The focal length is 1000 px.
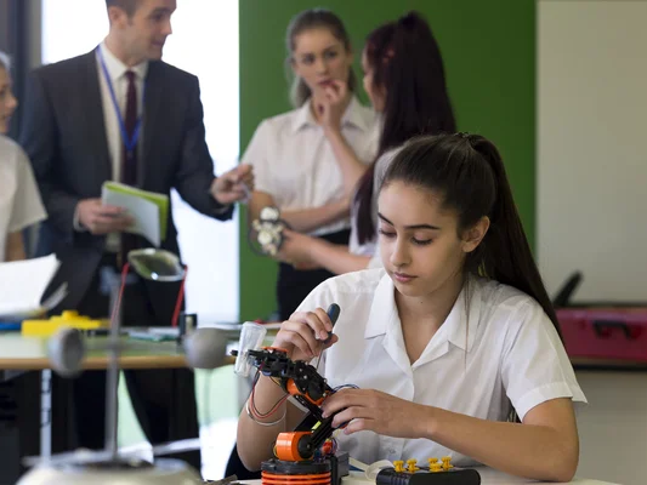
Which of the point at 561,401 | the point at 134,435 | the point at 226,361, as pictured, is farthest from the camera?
the point at 134,435

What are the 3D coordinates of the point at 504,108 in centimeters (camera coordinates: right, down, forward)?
(93, -69, 512)

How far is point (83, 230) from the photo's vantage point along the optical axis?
14.3 ft

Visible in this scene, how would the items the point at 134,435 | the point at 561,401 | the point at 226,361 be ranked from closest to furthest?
the point at 226,361 < the point at 561,401 < the point at 134,435

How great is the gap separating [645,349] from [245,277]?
1.86 metres

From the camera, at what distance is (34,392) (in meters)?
3.08

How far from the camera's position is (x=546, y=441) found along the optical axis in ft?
5.51

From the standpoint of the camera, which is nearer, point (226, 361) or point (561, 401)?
point (226, 361)

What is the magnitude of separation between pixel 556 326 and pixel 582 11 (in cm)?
377

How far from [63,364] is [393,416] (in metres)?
0.93

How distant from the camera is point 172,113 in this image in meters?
4.49

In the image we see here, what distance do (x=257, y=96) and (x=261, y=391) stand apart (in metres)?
2.99

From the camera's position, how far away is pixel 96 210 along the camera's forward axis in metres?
4.35

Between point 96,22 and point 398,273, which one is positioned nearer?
point 398,273

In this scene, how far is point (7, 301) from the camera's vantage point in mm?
3729

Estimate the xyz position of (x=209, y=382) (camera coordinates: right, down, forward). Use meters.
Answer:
(-0.53, 0.65, 4.61)

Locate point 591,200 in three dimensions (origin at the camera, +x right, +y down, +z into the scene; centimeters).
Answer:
(143, -22, 535)

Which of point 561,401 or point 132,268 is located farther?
point 132,268

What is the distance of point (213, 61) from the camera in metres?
4.56

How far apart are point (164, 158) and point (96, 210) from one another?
38 centimetres

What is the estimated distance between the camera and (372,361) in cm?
191

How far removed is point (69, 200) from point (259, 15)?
1212 mm

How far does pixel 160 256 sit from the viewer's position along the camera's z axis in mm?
4346
